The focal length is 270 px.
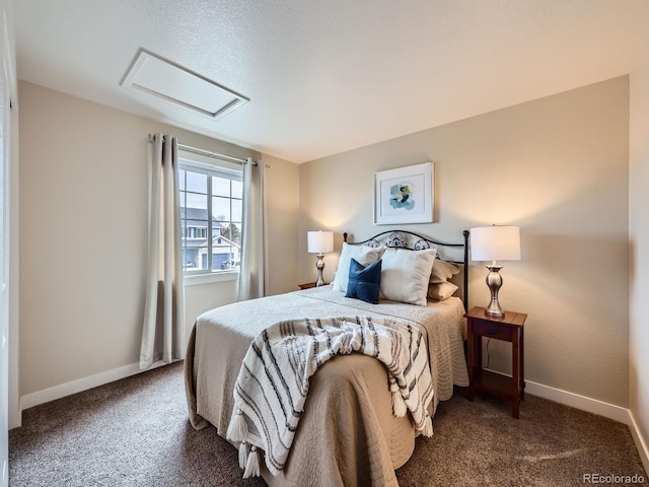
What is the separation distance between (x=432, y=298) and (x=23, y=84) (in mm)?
3549

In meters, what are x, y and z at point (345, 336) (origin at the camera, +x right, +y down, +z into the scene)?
(0.10, 0.45, 1.33)

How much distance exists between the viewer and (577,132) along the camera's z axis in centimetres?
205

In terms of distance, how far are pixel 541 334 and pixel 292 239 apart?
2.96 metres

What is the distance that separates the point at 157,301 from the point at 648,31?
395cm

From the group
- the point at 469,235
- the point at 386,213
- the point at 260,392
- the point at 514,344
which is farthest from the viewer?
the point at 386,213

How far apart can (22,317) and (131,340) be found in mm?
767

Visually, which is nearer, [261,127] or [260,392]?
[260,392]

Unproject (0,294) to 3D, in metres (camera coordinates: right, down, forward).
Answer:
(-1.36, 0.21, 1.15)

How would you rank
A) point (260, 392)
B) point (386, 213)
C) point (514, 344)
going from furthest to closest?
point (386, 213), point (514, 344), point (260, 392)

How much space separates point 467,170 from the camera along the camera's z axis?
2.56m

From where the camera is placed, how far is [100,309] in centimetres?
237

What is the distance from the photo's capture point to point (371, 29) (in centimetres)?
152

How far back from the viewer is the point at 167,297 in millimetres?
2604

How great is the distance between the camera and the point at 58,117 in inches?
84.9

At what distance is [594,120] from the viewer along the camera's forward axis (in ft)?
6.53

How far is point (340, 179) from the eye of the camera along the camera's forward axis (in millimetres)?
3584

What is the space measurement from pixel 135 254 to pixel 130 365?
40.5 inches

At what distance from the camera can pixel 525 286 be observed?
7.42ft

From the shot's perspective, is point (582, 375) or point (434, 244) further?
point (434, 244)

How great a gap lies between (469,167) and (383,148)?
98 centimetres

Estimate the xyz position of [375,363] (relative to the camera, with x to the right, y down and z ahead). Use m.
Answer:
(0.24, 0.56, 1.28)
